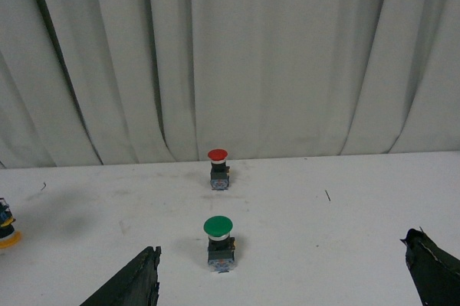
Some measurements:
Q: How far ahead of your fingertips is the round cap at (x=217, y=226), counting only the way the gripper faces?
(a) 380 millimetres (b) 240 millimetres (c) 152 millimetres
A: (b) 240 millimetres
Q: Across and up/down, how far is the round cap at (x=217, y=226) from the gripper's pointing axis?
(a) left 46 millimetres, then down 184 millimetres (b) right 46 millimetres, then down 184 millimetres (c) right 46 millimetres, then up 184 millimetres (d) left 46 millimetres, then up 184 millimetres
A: (a) left 46 millimetres, then down 184 millimetres
